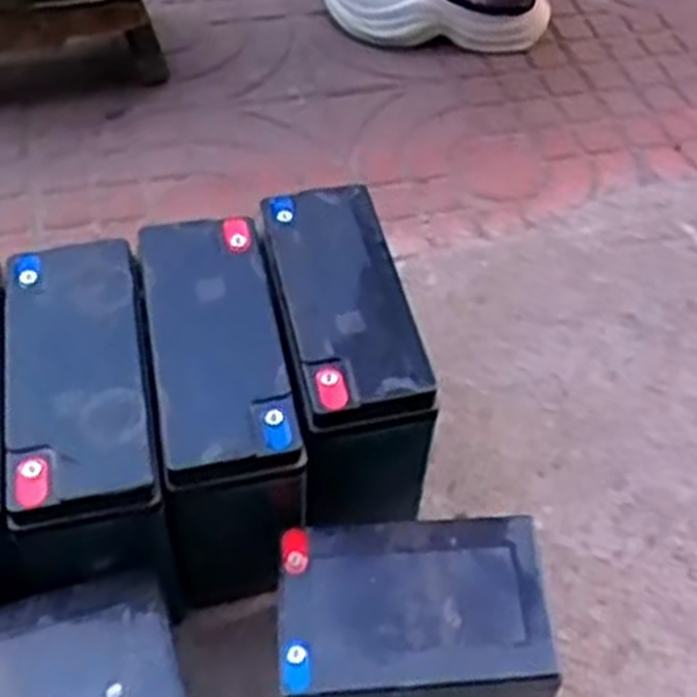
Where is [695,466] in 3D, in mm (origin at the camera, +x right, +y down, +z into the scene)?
(260, 88, 737)

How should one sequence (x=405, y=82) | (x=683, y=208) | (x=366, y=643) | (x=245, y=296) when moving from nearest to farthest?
1. (x=366, y=643)
2. (x=245, y=296)
3. (x=683, y=208)
4. (x=405, y=82)

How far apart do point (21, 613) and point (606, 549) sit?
14.74 inches

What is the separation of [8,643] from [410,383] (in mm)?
244

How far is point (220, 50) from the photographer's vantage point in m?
1.107

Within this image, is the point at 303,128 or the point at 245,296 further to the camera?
the point at 303,128

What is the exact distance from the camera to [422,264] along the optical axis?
884 millimetres

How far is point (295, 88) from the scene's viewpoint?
1070mm

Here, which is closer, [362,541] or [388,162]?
[362,541]

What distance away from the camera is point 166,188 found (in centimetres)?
96.2

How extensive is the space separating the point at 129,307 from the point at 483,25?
677mm

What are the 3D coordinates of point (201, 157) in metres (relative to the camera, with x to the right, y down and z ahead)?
(-0.143, -0.189, 0.989)

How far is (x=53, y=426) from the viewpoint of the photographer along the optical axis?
1.772ft

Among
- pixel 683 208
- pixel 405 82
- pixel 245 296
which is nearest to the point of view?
pixel 245 296

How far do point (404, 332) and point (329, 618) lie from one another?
0.531 ft

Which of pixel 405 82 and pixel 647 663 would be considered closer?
pixel 647 663

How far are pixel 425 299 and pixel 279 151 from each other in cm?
25.7

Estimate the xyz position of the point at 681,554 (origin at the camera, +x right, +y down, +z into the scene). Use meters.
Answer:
(0.233, 0.143, 0.690)

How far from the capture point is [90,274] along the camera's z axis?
60.6cm

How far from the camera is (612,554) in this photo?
688mm

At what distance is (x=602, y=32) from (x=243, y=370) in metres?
0.806

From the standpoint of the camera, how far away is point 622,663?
64.0cm

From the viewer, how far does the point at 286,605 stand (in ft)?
1.835
